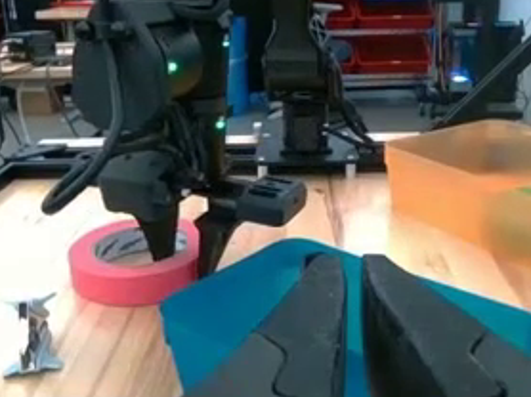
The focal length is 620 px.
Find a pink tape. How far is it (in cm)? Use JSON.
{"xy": [109, 285], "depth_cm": 47.0}
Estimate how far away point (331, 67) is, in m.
0.713
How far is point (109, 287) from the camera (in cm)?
47.1
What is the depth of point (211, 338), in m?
0.329
